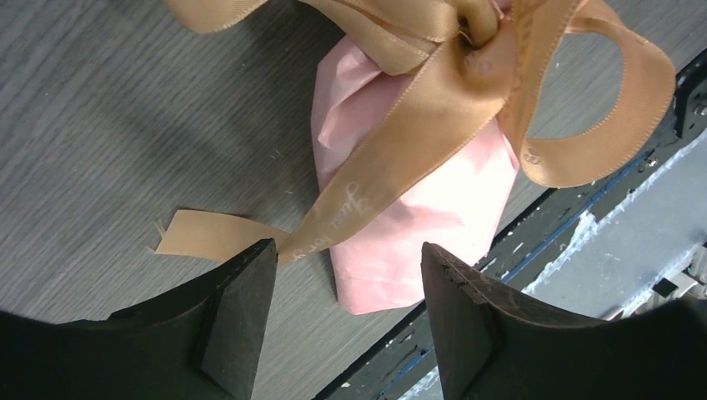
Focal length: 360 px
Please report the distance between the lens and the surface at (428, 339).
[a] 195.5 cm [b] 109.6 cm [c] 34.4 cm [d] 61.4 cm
[c] 34.4 cm
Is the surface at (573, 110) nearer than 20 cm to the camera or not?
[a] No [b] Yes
[a] No
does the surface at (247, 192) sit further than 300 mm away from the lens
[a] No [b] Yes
[a] No
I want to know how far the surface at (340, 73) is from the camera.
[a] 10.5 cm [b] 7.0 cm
[a] 10.5 cm
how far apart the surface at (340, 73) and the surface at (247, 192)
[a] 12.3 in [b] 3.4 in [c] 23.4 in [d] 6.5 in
[b] 3.4 in
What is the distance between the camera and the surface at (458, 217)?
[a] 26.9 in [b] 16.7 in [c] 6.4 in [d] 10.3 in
[c] 6.4 in
